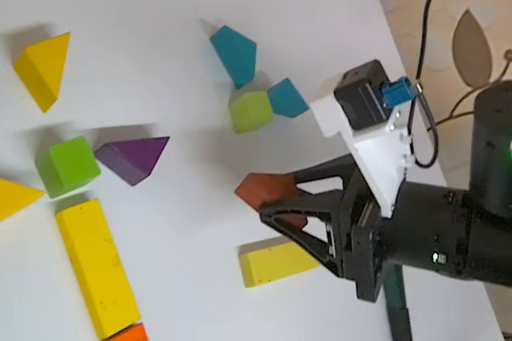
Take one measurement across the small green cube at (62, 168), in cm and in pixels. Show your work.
Actual size ≈ 3.7 cm
Opposite edges: (42, 177), (93, 156)
Size in pixels = √((93 − 42)² + (177 − 156)²) = 55 px
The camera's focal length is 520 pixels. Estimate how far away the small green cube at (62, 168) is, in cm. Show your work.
Depth = focal length × actual size / size in pixels = 520 × 3.7 / 55 = 35.0 cm
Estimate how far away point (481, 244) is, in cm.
33.1
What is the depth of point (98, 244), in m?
0.378
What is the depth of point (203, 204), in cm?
46.4
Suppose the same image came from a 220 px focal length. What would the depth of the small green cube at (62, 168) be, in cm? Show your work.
Depth = focal length × actual size / size in pixels = 220 × 3.7 / 55 = 14.8 cm
